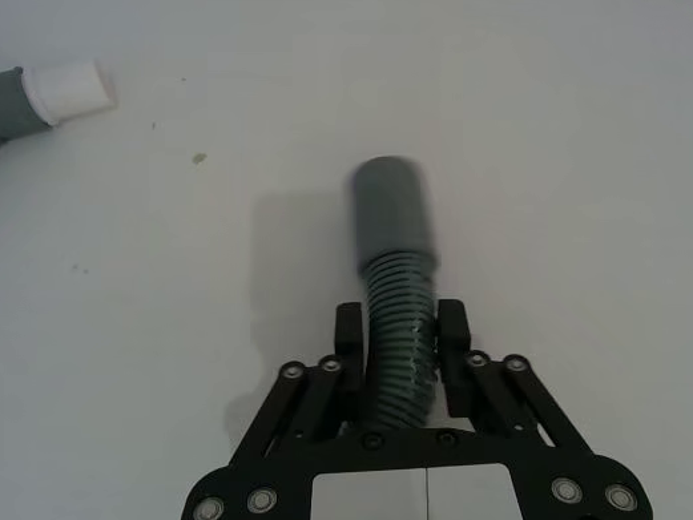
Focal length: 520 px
Does the gap between the lens and the point at (216, 202) exceed 5 inches? Yes.
Estimate how far from the lens the point at (49, 359) is. Measure in inches. Leave out the unit. 6.7
Which one's further back, the point at (539, 512) or the point at (49, 63)? point at (49, 63)
Could you estimate how far the point at (109, 100) is from the camera, in inches? Leave out the unit. 8.5
Give me the range from the camera to the point at (687, 168). Measure in inches. Leave out the unit. 7.6
Measure the point at (49, 63) to the point at (216, 202), straight line. Measure in inches. Leave out the unit. 4.1
Checking: how far is the point at (261, 29) from the point at (539, 512), in inches? Leave out the unit. 8.5
